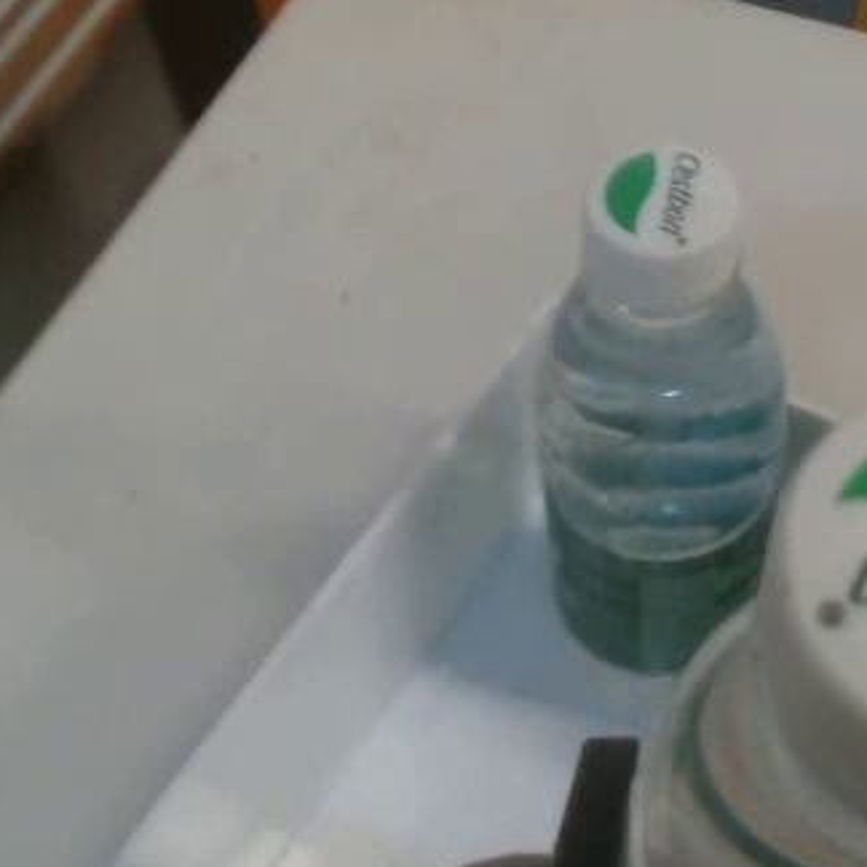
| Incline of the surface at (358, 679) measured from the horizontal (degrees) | 90° |
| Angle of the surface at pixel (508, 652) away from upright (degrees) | 87° |
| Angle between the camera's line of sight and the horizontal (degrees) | 54° |
